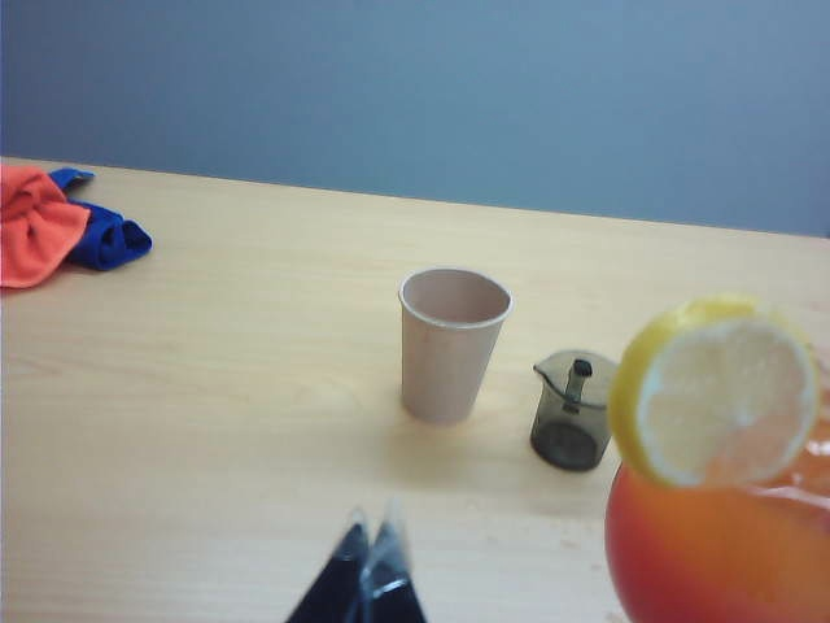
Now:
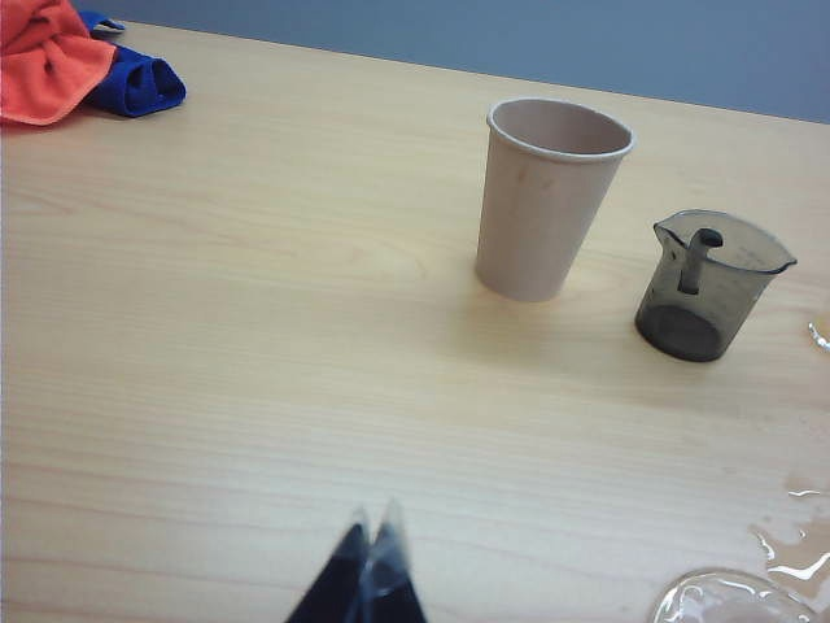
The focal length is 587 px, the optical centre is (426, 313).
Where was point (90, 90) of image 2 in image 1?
[68, 251]
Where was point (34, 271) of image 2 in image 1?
[29, 434]
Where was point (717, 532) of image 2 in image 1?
[582, 622]
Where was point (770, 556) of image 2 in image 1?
out of view
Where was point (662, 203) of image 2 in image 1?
[561, 319]
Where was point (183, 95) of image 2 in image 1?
[149, 247]
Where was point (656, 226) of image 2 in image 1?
[536, 367]
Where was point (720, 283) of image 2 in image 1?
[582, 414]
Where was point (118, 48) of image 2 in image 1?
[92, 210]
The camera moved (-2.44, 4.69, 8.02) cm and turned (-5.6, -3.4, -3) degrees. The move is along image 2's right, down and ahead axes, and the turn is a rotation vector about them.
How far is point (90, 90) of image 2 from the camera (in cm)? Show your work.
Match in image 1: (68, 251)
Lens distortion: small
Without the rotation = (68, 251) rotated by (5.6, 3.4, 3) degrees = (114, 178)
Disparity in y = 178 - 90 = 88 px
Pixels from centre = 178 - 313 = -135 px
Depth = (focal length * move down - pixels from centre * move ahead) / disparity = (587 * 4.69 - (-135) * 8.02) / 88 = (2753.03 - (-1082.7)) / 88 = 3835.73 / 88 = 43.6 cm
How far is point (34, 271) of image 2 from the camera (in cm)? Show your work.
Match in image 1: (29, 434)
Lens distortion: small
Without the rotation = (29, 434) rotated by (5.6, 3.4, 3) degrees = (79, 353)
Disparity in y = 353 - 271 = 82 px
Pixels from centre = 353 - 313 = 40 px
Depth = (focal length * move down - pixels from centre * move ahead) / disparity = (587 * 4.69 - 40 * 8.02) / 82 = (2753.03 - 320.8) / 82 = 2432.23 / 82 = 29.7 cm
